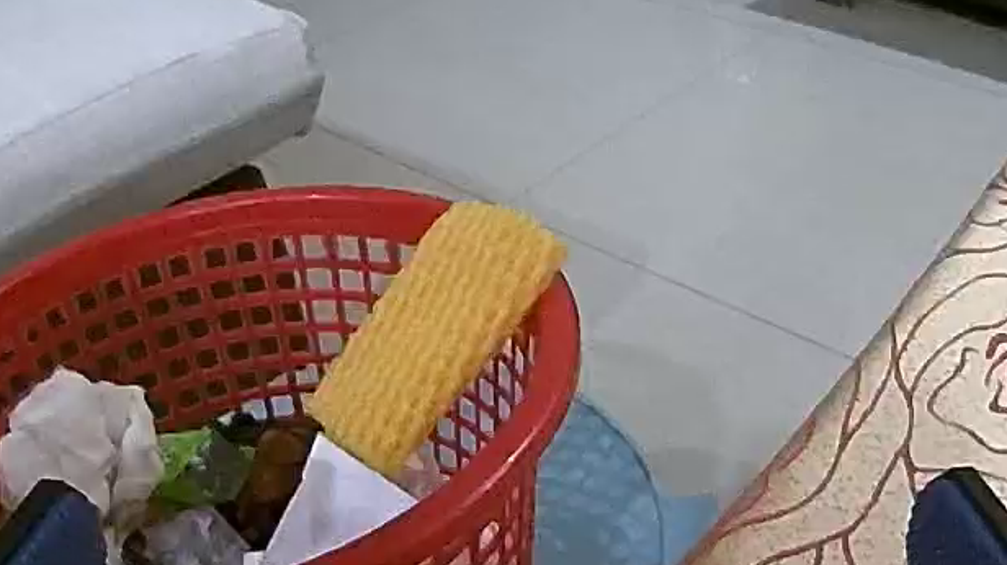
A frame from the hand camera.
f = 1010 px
Q1. Along the horizontal axis of the image, is the yellow sponge left or right of the white tissue wad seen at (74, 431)?
A: right
B: left
A1. A

Q2. Which vertical direction in the frame gets the white tissue wad over to the yellow sponge?
A: down
B: up
A2. B

